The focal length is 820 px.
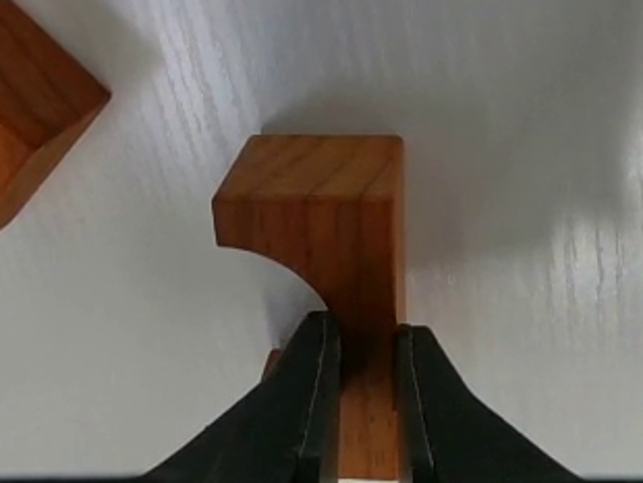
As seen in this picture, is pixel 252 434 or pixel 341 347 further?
pixel 341 347

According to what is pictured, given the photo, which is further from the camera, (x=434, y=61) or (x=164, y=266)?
(x=164, y=266)

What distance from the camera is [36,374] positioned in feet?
0.66

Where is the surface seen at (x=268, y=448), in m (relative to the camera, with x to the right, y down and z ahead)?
(-0.006, 0.022, 0.089)

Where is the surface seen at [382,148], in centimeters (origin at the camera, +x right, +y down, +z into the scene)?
(1.1, -1.7, 14.7)

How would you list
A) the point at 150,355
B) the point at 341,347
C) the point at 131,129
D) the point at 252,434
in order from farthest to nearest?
the point at 150,355 → the point at 131,129 → the point at 341,347 → the point at 252,434

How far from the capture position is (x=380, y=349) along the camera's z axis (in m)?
0.14

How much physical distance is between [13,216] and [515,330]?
0.352 feet

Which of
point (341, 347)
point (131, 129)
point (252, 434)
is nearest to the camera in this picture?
point (252, 434)

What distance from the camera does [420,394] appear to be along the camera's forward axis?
105 millimetres

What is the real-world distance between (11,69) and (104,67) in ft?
0.06

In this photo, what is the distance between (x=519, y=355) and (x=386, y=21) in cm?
7.4

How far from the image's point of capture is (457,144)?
15.0cm

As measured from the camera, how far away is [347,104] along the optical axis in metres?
0.15

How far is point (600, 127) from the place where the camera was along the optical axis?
0.468 feet

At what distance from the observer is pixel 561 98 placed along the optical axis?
142 millimetres

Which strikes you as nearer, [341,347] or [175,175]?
[341,347]

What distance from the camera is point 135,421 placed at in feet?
0.66

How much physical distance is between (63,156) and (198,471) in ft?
0.34

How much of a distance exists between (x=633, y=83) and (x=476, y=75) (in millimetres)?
27

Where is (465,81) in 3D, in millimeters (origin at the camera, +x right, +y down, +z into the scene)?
(26, -29, 145)

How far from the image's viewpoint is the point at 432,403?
10.2cm

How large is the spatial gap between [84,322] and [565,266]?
108mm
